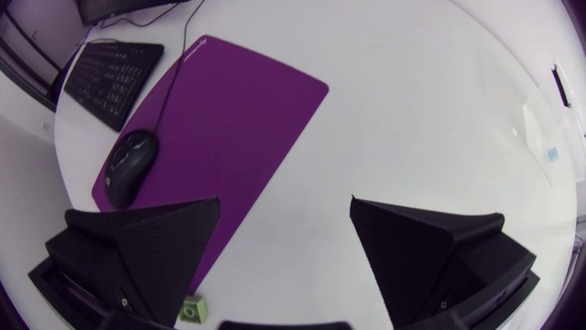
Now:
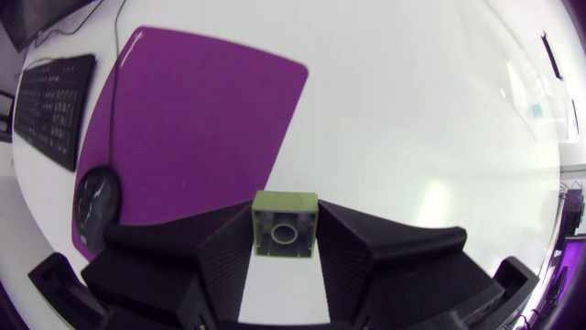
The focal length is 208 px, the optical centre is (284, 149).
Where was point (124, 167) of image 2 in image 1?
[166, 134]
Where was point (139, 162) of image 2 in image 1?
[180, 133]
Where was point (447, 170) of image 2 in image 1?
[446, 190]
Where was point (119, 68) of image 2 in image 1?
[182, 62]
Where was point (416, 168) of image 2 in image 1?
[413, 181]
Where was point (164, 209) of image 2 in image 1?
[189, 172]
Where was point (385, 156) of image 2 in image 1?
[383, 164]
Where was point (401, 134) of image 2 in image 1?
[401, 149]
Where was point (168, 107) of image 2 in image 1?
[215, 97]
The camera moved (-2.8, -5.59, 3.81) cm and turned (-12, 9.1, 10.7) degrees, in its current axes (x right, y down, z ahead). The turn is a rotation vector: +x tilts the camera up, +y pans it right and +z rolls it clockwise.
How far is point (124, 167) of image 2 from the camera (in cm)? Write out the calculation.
Same point in image 1: (166, 134)
Lens distortion: too large to triangulate
Depth ≈ 18.2 cm
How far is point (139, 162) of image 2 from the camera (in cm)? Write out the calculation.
Same point in image 1: (180, 133)
Lens distortion: too large to triangulate
Depth ≈ 18.4 cm
